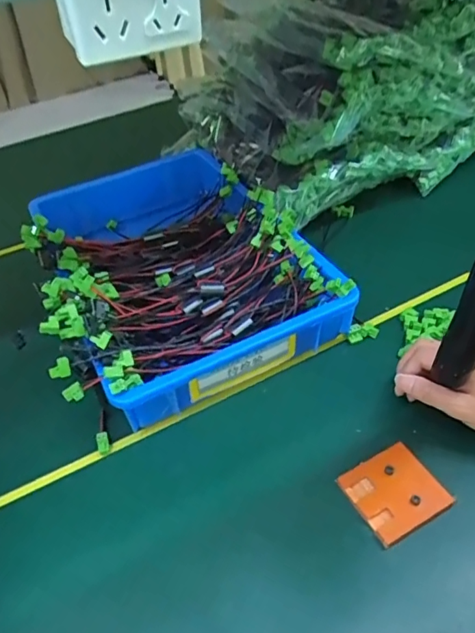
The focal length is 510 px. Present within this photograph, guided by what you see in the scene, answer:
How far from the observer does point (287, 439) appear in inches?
20.72

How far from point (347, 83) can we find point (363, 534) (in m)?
0.498

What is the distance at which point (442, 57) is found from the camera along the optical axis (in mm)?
665

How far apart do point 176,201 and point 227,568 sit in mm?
553

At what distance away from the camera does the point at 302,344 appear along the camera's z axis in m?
0.570

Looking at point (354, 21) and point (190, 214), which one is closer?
point (354, 21)

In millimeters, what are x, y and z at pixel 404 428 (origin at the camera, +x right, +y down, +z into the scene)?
(172, 115, 521)

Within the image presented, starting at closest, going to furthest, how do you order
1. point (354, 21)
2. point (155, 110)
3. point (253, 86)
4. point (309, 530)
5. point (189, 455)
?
point (309, 530)
point (189, 455)
point (354, 21)
point (253, 86)
point (155, 110)

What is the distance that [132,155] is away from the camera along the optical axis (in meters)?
0.957

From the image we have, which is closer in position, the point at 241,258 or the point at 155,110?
the point at 241,258

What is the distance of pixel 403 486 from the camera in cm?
46.2

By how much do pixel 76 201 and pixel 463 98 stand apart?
23.91 inches

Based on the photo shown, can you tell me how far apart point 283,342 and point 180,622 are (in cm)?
27.9

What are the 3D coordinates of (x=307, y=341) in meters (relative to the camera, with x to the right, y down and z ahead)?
(0.078, 0.028, 0.568)

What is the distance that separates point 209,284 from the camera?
1.943ft

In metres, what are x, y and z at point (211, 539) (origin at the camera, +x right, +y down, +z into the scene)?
(-0.024, 0.202, 0.458)

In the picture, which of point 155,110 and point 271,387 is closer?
point 271,387

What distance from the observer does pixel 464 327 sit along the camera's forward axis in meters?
0.400

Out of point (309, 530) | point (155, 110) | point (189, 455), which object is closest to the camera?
point (309, 530)

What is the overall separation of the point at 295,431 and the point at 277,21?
0.567m

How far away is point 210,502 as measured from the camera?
1.583 feet

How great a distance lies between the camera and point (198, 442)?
528mm

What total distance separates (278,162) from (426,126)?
0.709 feet
